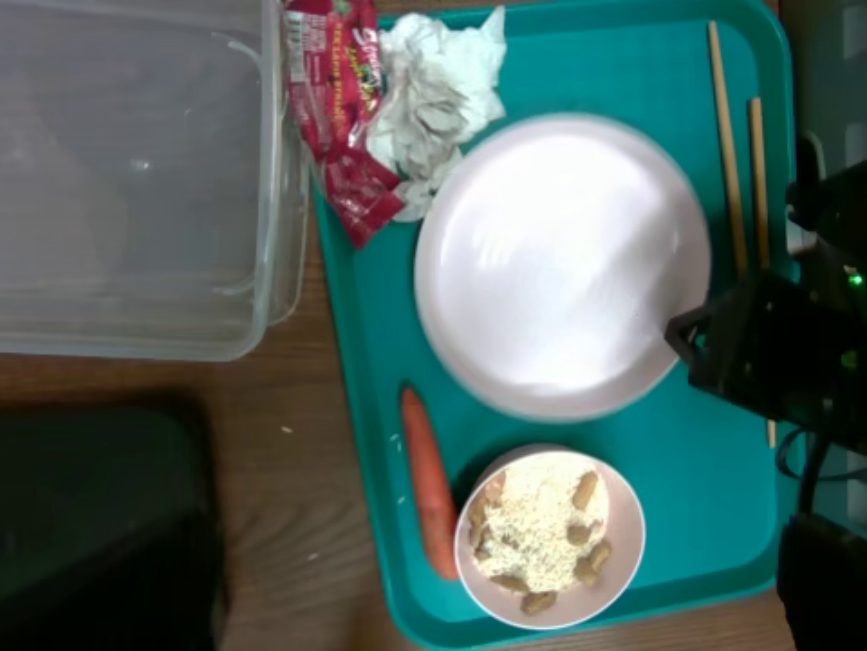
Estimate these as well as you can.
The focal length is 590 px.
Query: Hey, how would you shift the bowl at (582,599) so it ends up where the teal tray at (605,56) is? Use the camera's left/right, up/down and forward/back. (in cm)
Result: right: 1.2; up: 34.6; back: 2.1
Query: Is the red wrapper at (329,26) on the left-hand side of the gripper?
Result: Yes.
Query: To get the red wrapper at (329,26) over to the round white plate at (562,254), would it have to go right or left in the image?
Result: right
